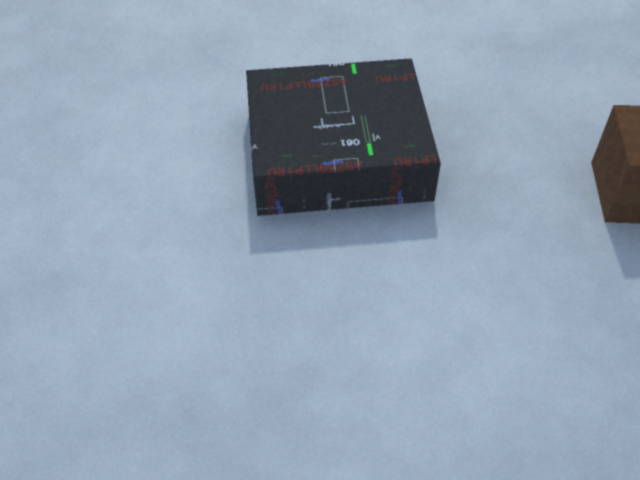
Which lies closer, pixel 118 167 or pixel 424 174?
pixel 424 174

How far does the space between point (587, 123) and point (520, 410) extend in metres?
0.173

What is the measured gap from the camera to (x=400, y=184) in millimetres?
356

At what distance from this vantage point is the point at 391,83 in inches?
15.00

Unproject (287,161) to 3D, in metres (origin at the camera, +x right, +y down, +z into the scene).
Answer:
(-0.015, -0.036, 0.348)

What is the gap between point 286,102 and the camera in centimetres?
37.3

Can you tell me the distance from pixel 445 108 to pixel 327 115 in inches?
3.04

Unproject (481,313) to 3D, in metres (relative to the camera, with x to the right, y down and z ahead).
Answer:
(0.069, 0.032, 0.330)

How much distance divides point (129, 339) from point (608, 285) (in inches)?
8.22

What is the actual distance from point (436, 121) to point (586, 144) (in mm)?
77

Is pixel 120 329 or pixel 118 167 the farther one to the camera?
pixel 118 167

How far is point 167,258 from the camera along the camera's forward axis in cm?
34.9

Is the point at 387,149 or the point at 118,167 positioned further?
the point at 118,167

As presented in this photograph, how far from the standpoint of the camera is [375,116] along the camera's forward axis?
366 mm

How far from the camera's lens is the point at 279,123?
0.364m

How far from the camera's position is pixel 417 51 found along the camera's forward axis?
439 mm

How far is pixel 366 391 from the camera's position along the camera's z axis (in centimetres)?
30.7
